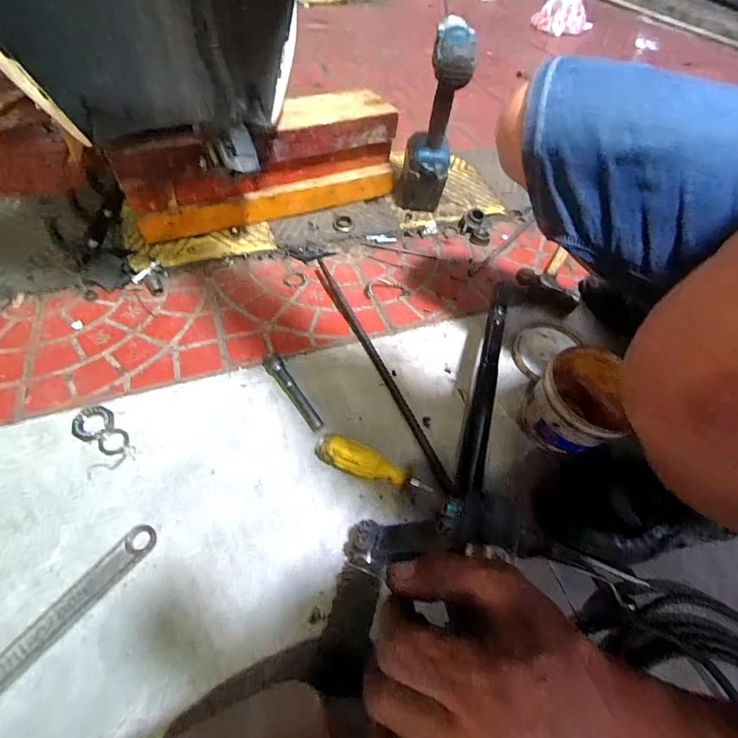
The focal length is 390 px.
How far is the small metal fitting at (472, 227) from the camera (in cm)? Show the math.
Edges: (475, 208), (475, 244)
True size parallel to the image plane ≈ 7.3 cm
Apparent size = 244 − 208 = 36 px
Distance from the camera = focal length × true size ÷ apparent size = 390 × 7.3 ÷ 36 = 79.1 cm
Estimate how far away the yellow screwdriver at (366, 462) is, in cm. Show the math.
Edges: (316, 444), (432, 491)
True size parallel to the image plane ≈ 15.3 cm
Apparent size = √((432 − 316)² + (491 − 444)²) = 125 px
Distance from the camera = focal length × true size ÷ apparent size = 390 × 15.3 ÷ 125 = 47.7 cm
